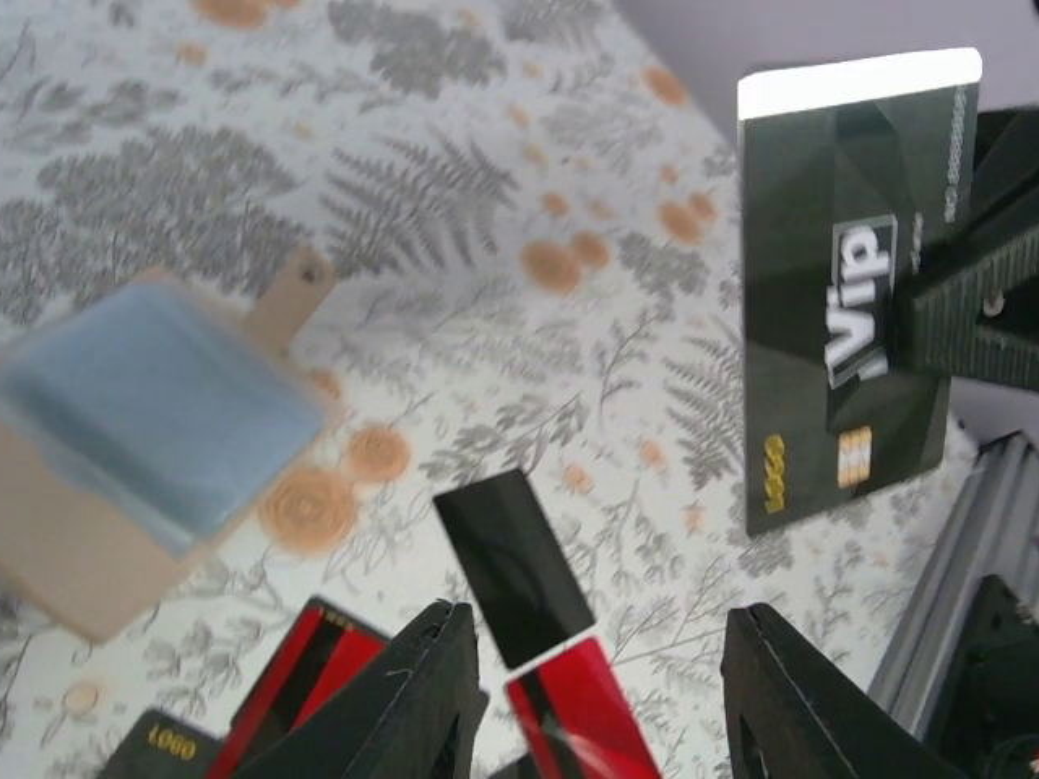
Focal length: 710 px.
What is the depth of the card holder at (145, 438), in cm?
27.7
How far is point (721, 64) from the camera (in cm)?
69.3
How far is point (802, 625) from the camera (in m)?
0.41
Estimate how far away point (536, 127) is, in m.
0.50
